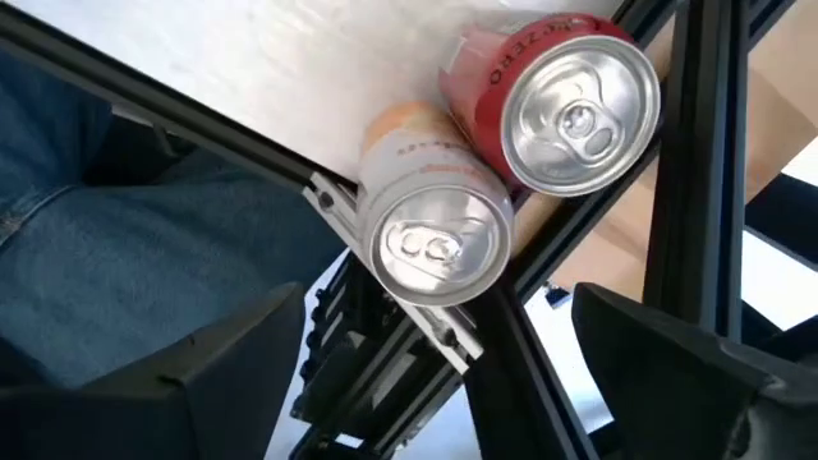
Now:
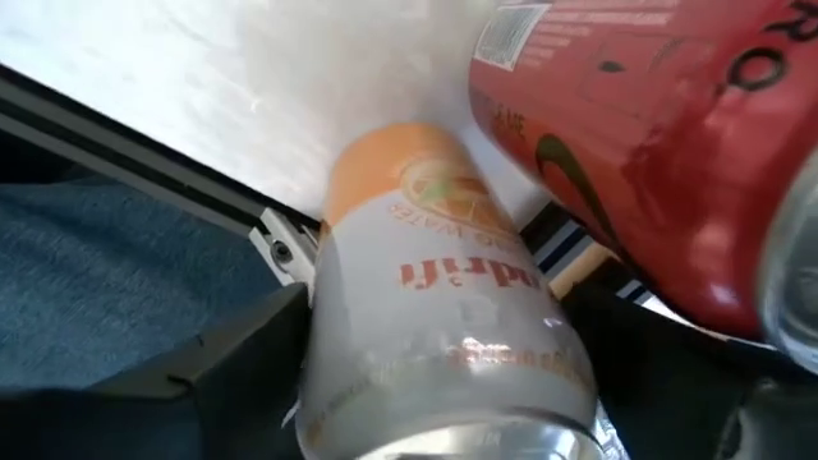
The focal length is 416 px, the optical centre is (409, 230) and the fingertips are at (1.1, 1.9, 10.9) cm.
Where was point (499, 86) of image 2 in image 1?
[446, 81]
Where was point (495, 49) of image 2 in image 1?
[445, 63]
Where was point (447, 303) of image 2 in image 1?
[419, 160]
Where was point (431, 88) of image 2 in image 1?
[421, 83]
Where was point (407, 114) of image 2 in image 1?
[406, 100]
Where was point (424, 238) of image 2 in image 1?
[411, 139]
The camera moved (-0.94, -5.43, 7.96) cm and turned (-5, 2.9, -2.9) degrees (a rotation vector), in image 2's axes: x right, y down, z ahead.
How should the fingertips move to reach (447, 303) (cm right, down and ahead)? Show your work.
Match in image 1: (419, 160)
Lens distortion: small
Without the rotation = (419, 160) rotated by (5, -2.9, 2.9) degrees = (402, 122)
Shift in y = 122 - 303 = -181 px
Pixels from centre = 122 - 230 = -108 px
Depth = (focal length · move down - pixels from centre · move ahead) / shift = (416 · (-5.43) - (-108) · 7.96) / (-181) = (-2258.88 - (-859.68)) / (-181) = -1399.2 / (-181) = 7.7 cm
Right of the camera = (x - centre x) · depth / focal length = (447 - 409) · 7.7 / 416 = 0.7 cm
Down from the camera = (y - centre y) · depth / focal length = (303 - 230) · 7.7 / 416 = 1.4 cm
Offset = (right, down, depth) - fingertips = (0.7, 1.4, 7.7) - (1.1, 1.9, 10.9) = (-0.4, -0.5, -3.2) cm
Is that point where the fingertips would close? maybe
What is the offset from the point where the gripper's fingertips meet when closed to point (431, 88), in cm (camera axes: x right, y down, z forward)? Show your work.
Match in image 1: (421, 83)
Lens distortion: small
Without the rotation = (421, 83) rotated by (5, -2.9, 2.9) degrees = (409, 41)
Shift in y = 41 - 88 = -47 px
Pixels from centre = 41 - 230 = -189 px
Depth = (focal length · move down - pixels from centre · move ahead) / shift = (416 · (-5.43) - (-189) · 7.96) / (-47) = (-2258.88 - (-1504.44)) / (-47) = -754.44 / (-47) = 16.1 cm
Right of the camera = (x - centre x) · depth / focal length = (431 - 409) · 16.1 / 416 = 0.9 cm
Down from the camera = (y - centre y) · depth / focal length = (88 - 230) · 16.1 / 416 = -5.5 cm
Offset = (right, down, depth) - fingertips = (0.9, -5.5, 16.1) - (1.1, 1.9, 10.9) = (-0.2, -7.4, 5.2) cm
Is that point where the fingertips would close? no
